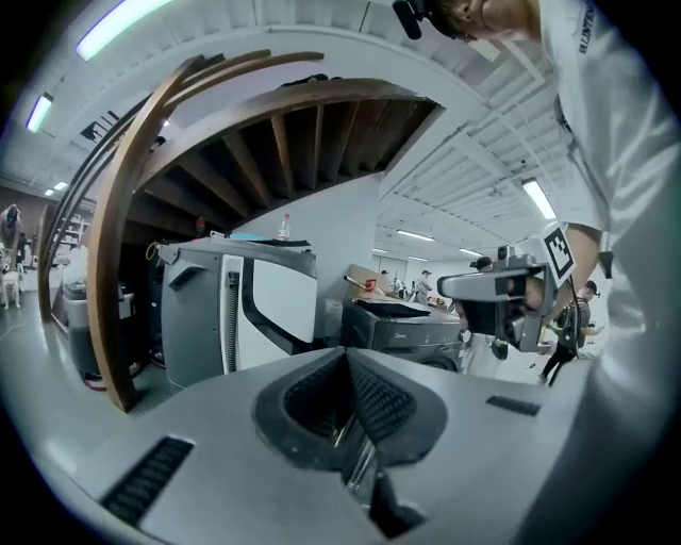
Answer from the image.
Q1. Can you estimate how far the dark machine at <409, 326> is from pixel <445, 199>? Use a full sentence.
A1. A string stretched from pixel <445, 199> to the dark machine at <409, 326> would measure 2936 millimetres.

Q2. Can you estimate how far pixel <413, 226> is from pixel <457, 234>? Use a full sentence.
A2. A string stretched from pixel <457, 234> to pixel <413, 226> would measure 1297 millimetres.

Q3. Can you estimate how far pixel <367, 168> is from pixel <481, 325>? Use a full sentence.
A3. A string stretched from pixel <481, 325> to pixel <367, 168> would measure 2192 millimetres.

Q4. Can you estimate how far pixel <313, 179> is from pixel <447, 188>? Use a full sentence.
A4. A string stretched from pixel <447, 188> to pixel <313, 179> would measure 2144 millimetres.

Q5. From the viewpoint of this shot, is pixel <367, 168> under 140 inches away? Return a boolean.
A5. true

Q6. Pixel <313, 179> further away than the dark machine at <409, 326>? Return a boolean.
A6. true

